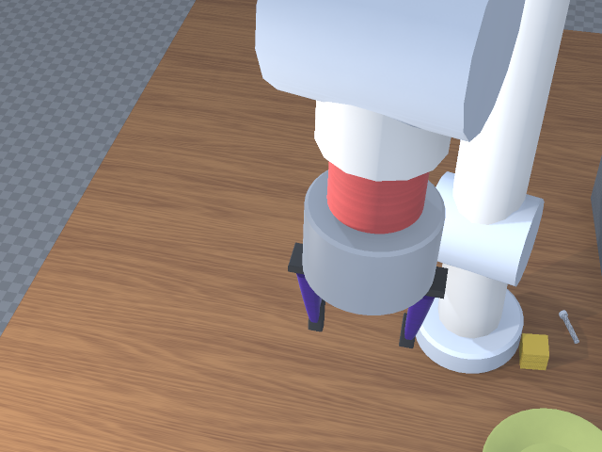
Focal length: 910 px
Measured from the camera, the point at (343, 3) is 0.385 m away.
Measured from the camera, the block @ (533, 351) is 0.988 m away.
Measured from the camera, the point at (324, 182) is 0.517 m away.
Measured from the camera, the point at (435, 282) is 0.534 m away.
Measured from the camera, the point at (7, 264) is 2.037 m away.
